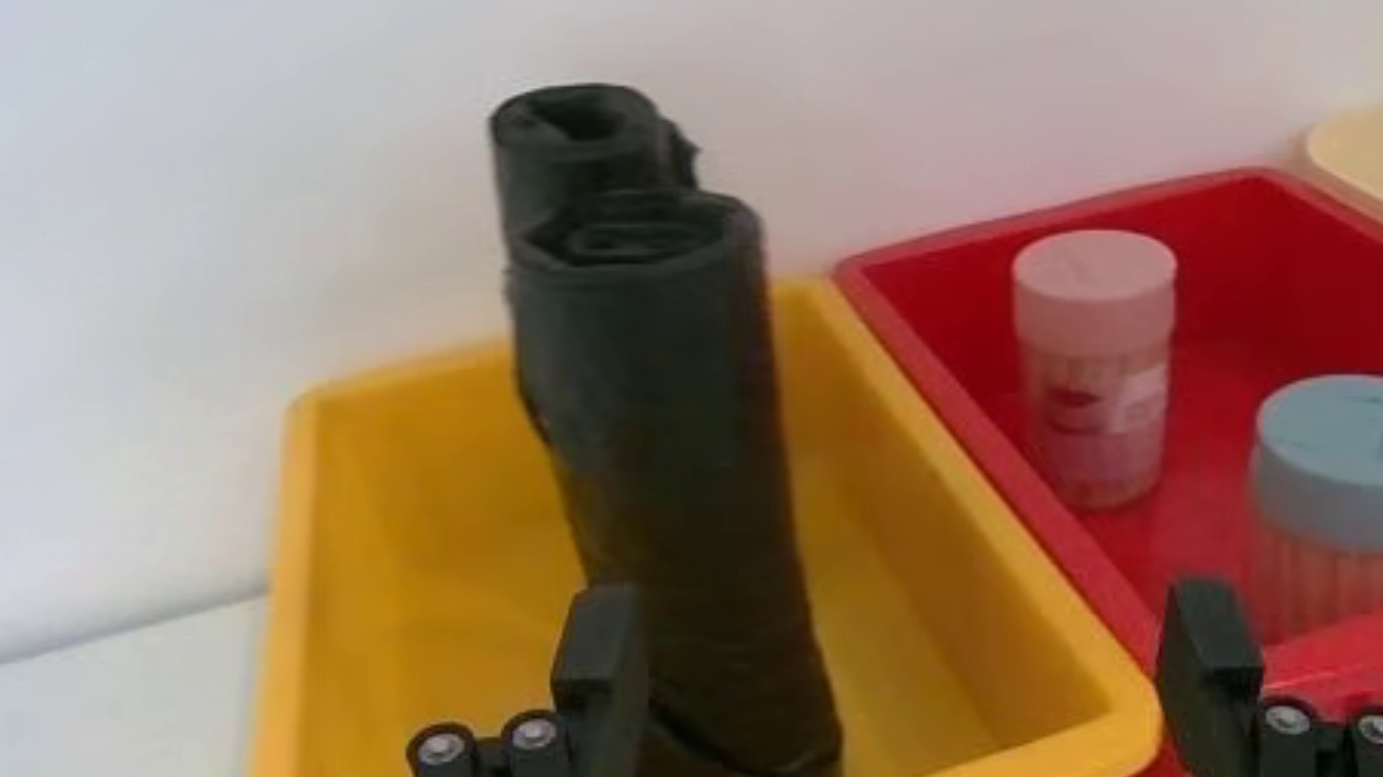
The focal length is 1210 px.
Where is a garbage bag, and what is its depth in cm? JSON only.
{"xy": [671, 486], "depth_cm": 23.7}
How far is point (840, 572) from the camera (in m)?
0.403
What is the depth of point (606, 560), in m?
0.255
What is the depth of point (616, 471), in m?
0.235
